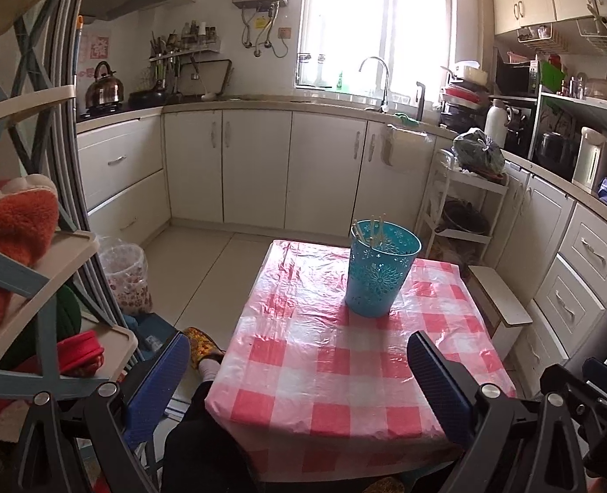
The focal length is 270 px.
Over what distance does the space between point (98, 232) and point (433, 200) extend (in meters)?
1.600

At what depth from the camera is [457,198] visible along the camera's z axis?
1.271m

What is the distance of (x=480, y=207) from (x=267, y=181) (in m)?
1.207

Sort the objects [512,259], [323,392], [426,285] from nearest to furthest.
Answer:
[323,392]
[426,285]
[512,259]

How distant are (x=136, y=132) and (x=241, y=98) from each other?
78.4 centimetres

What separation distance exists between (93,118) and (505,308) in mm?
1863

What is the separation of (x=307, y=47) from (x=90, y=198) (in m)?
1.620

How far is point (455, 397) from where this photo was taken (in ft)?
0.220

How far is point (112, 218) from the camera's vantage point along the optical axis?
3.349ft

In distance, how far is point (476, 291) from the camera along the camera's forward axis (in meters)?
0.974

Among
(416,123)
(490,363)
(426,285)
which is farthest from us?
(416,123)

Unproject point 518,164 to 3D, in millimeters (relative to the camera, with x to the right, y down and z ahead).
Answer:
(1028, -403, 945)

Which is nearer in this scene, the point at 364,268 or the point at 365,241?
the point at 364,268

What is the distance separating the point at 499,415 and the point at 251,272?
1.299 metres

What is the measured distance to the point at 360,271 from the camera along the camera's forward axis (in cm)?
47.6

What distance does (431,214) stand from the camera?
1.283 m

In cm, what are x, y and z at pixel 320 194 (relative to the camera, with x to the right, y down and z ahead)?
(8.9, -27.9, 142.1)

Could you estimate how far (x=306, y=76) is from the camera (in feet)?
5.278

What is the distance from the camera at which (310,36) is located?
4.791 ft

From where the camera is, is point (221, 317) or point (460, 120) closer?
point (221, 317)

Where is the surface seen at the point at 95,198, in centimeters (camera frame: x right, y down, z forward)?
(-88.2, -21.4, 89.0)

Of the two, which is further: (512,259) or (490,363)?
(512,259)

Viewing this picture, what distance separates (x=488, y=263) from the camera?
3.868 ft
